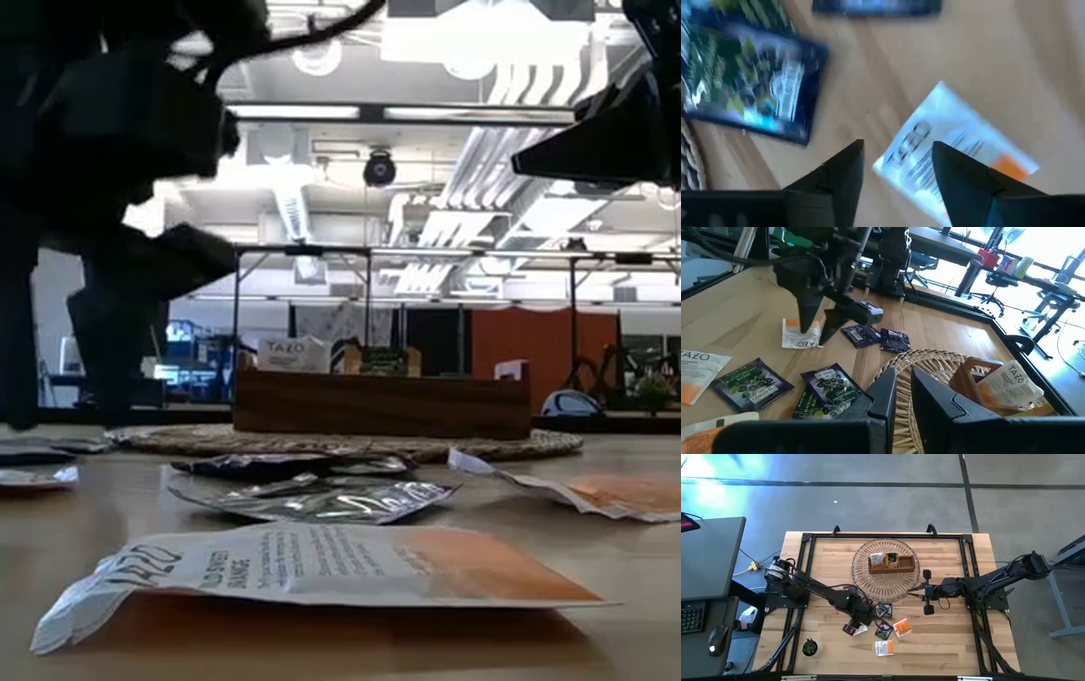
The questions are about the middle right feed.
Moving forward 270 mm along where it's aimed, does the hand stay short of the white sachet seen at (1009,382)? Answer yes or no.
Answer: no
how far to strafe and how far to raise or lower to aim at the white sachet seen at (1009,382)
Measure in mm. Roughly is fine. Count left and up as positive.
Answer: [-176, -112]
